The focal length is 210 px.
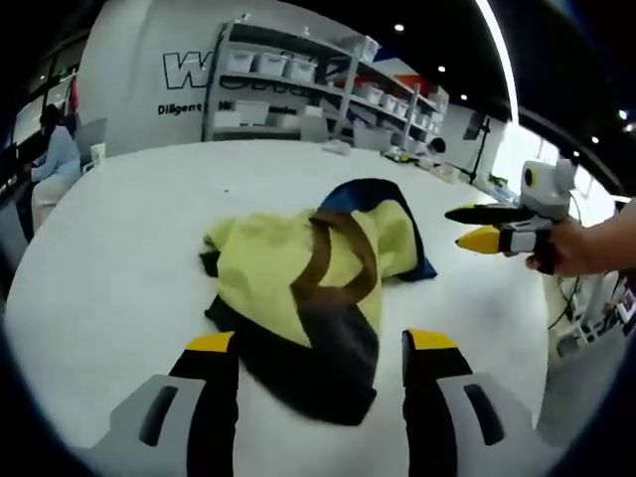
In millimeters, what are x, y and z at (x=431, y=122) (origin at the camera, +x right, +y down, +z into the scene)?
(2328, -2428, 3547)

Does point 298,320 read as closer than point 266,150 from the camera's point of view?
Yes

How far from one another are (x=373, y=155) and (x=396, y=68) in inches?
138.52

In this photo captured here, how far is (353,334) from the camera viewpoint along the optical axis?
13.0 centimetres

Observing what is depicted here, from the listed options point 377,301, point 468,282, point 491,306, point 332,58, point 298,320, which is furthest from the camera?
point 332,58

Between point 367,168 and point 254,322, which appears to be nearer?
point 254,322

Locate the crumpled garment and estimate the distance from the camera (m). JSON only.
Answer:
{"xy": [309, 274], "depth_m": 0.169}

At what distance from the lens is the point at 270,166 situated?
20.76 inches

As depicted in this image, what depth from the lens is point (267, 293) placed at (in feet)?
0.477

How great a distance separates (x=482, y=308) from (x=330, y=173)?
49.5 cm

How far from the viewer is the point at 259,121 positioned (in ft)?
6.399

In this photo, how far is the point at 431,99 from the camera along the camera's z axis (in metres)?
3.606

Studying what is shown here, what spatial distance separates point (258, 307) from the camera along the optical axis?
0.138 m

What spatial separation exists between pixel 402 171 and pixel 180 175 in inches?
35.34

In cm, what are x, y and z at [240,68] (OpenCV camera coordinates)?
(-73.8, -154.3, 135.2)

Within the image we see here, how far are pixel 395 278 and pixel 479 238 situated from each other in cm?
11.2

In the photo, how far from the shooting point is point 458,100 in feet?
13.169

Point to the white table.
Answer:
(118, 220)

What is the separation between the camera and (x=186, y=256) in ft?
0.648
